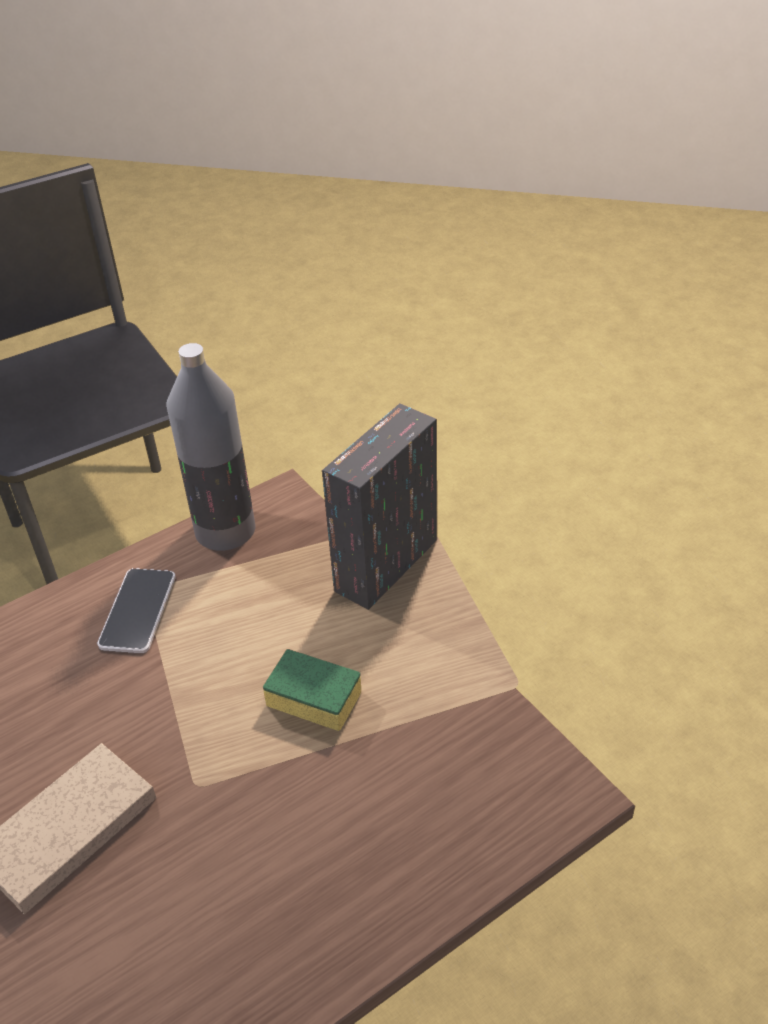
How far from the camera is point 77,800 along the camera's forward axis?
1.198m

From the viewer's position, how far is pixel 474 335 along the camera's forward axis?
3.259m

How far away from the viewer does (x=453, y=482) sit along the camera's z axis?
2772 millimetres

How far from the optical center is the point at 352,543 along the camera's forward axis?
1351 mm

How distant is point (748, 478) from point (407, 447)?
1678mm

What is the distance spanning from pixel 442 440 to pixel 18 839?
1.902m

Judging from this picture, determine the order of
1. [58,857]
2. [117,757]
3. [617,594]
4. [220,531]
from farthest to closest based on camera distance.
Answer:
1. [617,594]
2. [220,531]
3. [117,757]
4. [58,857]

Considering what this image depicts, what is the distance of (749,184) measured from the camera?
3.704 metres

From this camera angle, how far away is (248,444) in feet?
9.566

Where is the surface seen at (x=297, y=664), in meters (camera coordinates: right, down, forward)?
(-0.106, 0.187, 1.310)

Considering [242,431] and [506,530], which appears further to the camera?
[242,431]

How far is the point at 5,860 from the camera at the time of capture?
3.764ft

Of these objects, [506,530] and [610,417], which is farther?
[610,417]

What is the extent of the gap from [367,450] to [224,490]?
23.4 centimetres

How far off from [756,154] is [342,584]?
2886mm

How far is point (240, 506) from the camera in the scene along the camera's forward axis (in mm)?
1478

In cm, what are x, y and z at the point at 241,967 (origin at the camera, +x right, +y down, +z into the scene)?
(-14.4, 46.0, 107.8)
